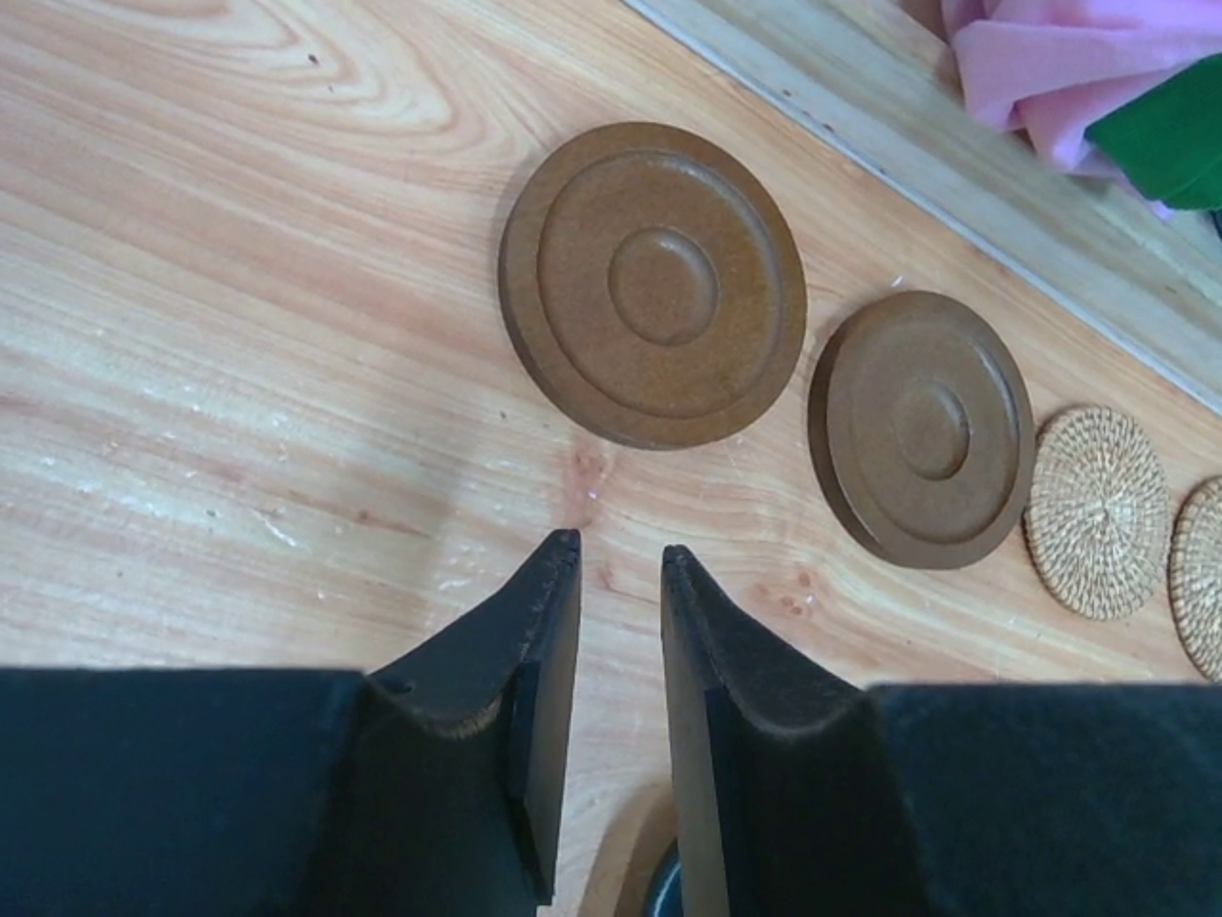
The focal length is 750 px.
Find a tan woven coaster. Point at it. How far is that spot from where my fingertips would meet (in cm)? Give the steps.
Where the fingertips would meet: at (618, 558), depth ≈ 14.9 cm
Tan woven coaster: at (1100, 501), depth ≈ 33.2 cm
Ahead = object depth − fingertip depth = 33.2 − 14.9 = 18.3 cm
Right of the fingertips ≈ 21.6 cm
Down from the fingertips ≈ -0.2 cm
Distance = √(ahead² + right² + down²) = √(18.3² + 21.6² + (-0.2)²) = 28.3 cm
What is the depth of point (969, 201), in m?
0.30
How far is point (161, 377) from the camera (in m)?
0.19
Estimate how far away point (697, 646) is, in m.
0.09
